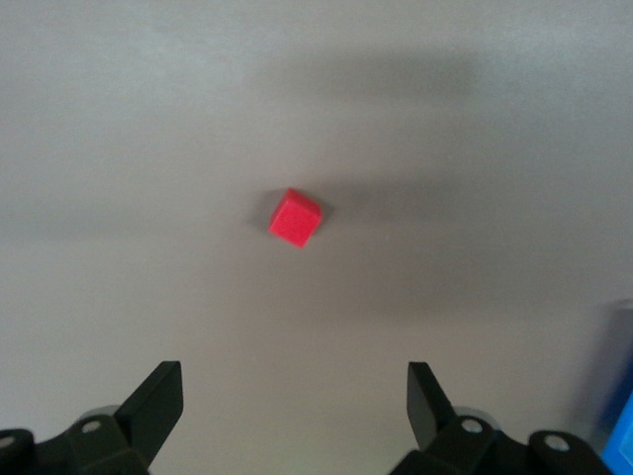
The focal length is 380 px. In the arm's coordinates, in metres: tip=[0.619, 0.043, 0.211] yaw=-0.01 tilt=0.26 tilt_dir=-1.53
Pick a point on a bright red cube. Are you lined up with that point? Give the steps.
Bright red cube: at (295, 220)
Going straight down, the gripper lands at: (303, 238)
Gap right in the picture ≈ -0.007 m
Gap up in the picture ≈ 0.017 m
Picture right, in the arm's axes = (cos(yaw), sin(yaw)) = (cos(-0.01), sin(-0.01)) = (1.000, -0.010)
Picture up, in the arm's axes = (-sin(yaw), cos(yaw)) = (0.010, 1.000)
Move = gap right · picture right + gap up · picture up = -0.007 · (1.000, -0.010) + 0.017 · (0.010, 1.000) = (-0.007, 0.017) m
Target = tip + move = (0.619, 0.043) + (-0.007, 0.017) = (0.612, 0.060) m
Distance to move = √((-0.007)² + 0.017²) = 0.018 m
Lined up (within 0.02 m)? 0.018 < 0.02, so yes
